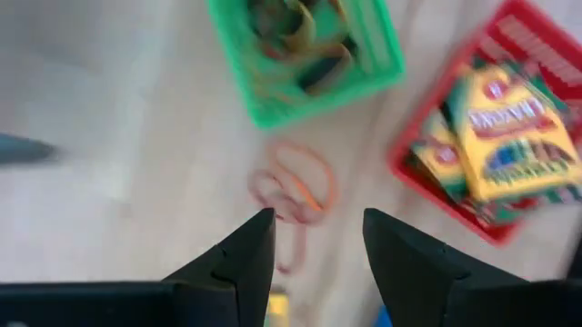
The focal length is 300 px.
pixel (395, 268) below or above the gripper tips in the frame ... below
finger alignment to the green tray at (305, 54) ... 0.001 metres left, 0.059 metres up
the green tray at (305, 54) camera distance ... 0.248 metres
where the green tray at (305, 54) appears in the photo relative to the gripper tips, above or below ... above
